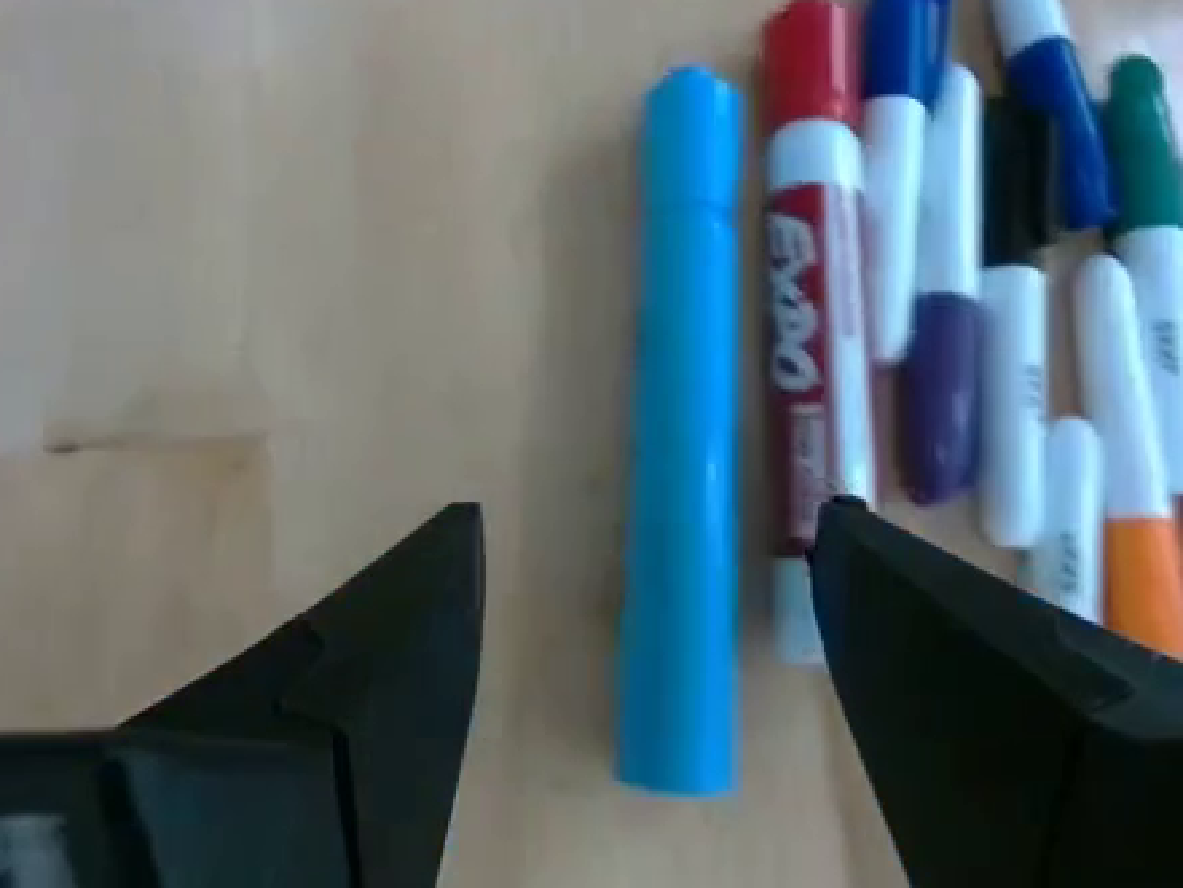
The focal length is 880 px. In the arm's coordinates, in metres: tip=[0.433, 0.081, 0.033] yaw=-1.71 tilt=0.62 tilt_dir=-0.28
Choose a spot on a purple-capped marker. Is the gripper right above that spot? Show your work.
Purple-capped marker: pixel (942, 366)
Where the gripper would land: (644, 566)
Gap right in the picture ~ 0.055 m
Gap up in the picture ~ 0.035 m
Picture right, in the arm's axes = (cos(yaw), sin(yaw)) = (cos(-1.71), sin(-1.71)) = (-0.139, -0.990)
Picture up, in the arm's axes = (-sin(yaw), cos(yaw)) = (0.990, -0.139)
Move = gap right * picture right + gap up * picture up = 0.055 * (-0.139, -0.990) + 0.035 * (0.990, -0.139) = (0.027, -0.059) m
Goal = tip + move = (0.433, 0.081) + (0.027, -0.059) = (0.460, 0.022) m
Length of the move = sqrt(0.027**2 + (-0.059)**2) = 0.065 m
Lined up (within 0.02 m)? 0.065 >= 0.02, so no
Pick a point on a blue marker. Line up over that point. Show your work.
Blue marker: pixel (680, 556)
Where the gripper would land: (644, 566)
Gap right in the picture ~ 0.005 m
Gap up in the picture ~ 0.001 m
Picture right, in the arm's axes = (cos(yaw), sin(yaw)) = (cos(-1.71), sin(-1.71)) = (-0.139, -0.990)
Picture up, in the arm's axes = (-sin(yaw), cos(yaw)) = (0.990, -0.139)
Move = gap right * picture right + gap up * picture up = 0.005 * (-0.139, -0.990) + 0.001 * (0.990, -0.139) = (0.000, -0.005) m
Goal = tip + move = (0.433, 0.081) + (0.000, -0.005) = (0.433, 0.076) m
Length of the move = sqrt(0.000**2 + (-0.005)**2) = 0.005 m
Already lined up (within 0.02 m)? 0.005 < 0.02, so yes
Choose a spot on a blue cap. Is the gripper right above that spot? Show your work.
Blue cap: pixel (905, 20)
Where the gripper would land: (644, 566)
Gap right in the picture ~ 0.053 m
Gap up in the picture ~ 0.102 m
Picture right, in the arm's axes = (cos(yaw), sin(yaw)) = (cos(-1.71), sin(-1.71)) = (-0.139, -0.990)
Picture up, in the arm's axes = (-sin(yaw), cos(yaw)) = (0.990, -0.139)
Move = gap right * picture right + gap up * picture up = 0.053 * (-0.139, -0.990) + 0.102 * (0.990, -0.139) = (0.094, -0.067) m
Goal = tip + move = (0.433, 0.081) + (0.094, -0.067) = (0.527, 0.014) m
Length of the move = sqrt(0.094**2 + (-0.067)**2) = 0.115 m
Lined up (within 0.02 m)? 0.115 >= 0.02, so no
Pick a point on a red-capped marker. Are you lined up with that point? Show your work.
Red-capped marker: pixel (816, 366)
Where the gripper would land: (644, 566)
Gap right in the picture ~ 0.029 m
Gap up in the picture ~ 0.032 m
Picture right, in the arm's axes = (cos(yaw), sin(yaw)) = (cos(-1.71), sin(-1.71)) = (-0.139, -0.990)
Picture up, in the arm's axes = (-sin(yaw), cos(yaw)) = (0.990, -0.139)
Move = gap right * picture right + gap up * picture up = 0.029 * (-0.139, -0.990) + 0.032 * (0.990, -0.139) = (0.028, -0.033) m
Goal = tip + move = (0.433, 0.081) + (0.028, -0.033) = (0.461, 0.048) m
Length of the move = sqrt(0.028**2 + (-0.033)**2) = 0.043 m
Lined up (within 0.02 m)? 0.043 >= 0.02, so no
